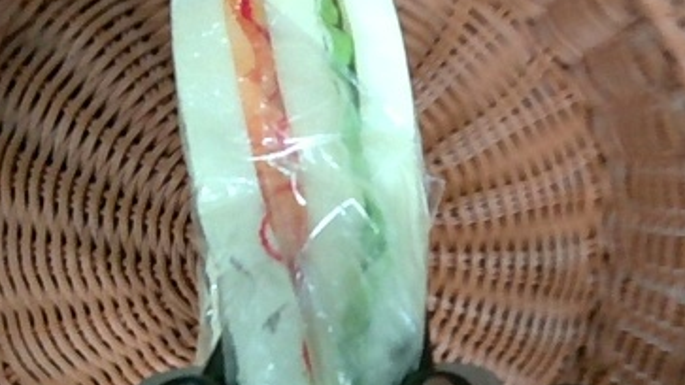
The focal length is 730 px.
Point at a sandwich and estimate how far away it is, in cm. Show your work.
Pixel: (306, 193)
Opposite edges: (201, 239), (426, 213)
Size in the image = √((426 − 201)² + (239 − 213)²) = 226 px
True size ≈ 4.1 cm
Distance = focal length × true size / size in the image = 730 × 4.1 / 226 = 13.2 cm
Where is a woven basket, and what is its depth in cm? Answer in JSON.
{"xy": [580, 59], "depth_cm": 23.4}
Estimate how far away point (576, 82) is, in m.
0.242
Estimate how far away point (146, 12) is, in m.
0.230
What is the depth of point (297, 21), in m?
0.147
